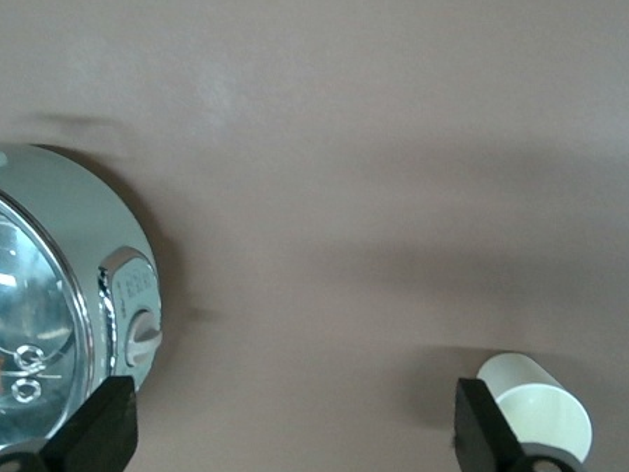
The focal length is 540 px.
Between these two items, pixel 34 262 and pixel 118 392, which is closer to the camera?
pixel 118 392

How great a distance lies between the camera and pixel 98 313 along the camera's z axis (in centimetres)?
35.9

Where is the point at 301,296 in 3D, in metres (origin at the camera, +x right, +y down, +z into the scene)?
(-0.011, 0.051, 0.474)

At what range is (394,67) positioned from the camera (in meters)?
0.43

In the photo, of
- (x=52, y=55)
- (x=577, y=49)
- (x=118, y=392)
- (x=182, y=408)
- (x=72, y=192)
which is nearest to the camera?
(x=118, y=392)

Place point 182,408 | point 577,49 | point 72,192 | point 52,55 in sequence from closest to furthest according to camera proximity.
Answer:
1. point 72,192
2. point 577,49
3. point 52,55
4. point 182,408

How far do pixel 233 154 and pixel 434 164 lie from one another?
6.61 inches

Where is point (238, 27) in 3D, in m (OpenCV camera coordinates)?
(-0.062, -0.170, 0.434)

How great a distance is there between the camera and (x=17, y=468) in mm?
110

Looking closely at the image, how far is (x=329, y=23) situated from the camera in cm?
42.7

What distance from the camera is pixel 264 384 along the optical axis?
1.615ft

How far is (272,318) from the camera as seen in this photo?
480 millimetres

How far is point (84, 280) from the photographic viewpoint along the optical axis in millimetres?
353

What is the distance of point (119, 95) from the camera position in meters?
0.45

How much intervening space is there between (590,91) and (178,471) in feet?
1.60

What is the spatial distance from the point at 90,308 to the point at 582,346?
1.281ft

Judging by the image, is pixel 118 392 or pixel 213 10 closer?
pixel 118 392

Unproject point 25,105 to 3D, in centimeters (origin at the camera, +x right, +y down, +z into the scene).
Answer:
(-24.6, -11.1, 46.1)

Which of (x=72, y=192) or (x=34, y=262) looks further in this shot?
(x=34, y=262)

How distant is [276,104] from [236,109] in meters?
0.03

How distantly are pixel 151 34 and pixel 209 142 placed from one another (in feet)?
0.33

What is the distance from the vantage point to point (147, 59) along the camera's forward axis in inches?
17.51

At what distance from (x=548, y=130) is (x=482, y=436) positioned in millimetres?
367
